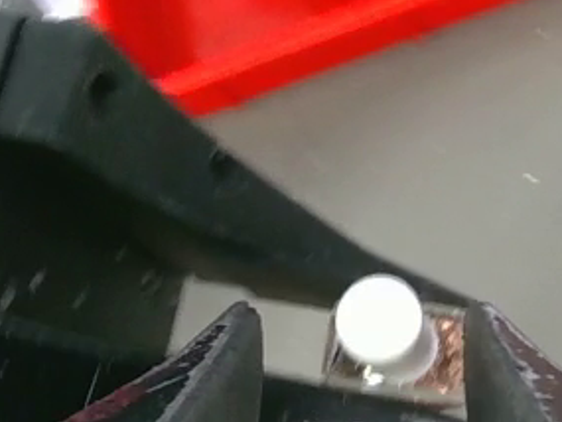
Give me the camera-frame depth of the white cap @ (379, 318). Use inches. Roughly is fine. 5 in
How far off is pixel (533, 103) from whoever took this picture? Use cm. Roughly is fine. 52 cm
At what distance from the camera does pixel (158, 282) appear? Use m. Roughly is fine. 0.19 m
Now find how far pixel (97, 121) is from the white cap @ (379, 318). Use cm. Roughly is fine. 6 cm
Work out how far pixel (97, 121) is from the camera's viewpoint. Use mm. 128 mm
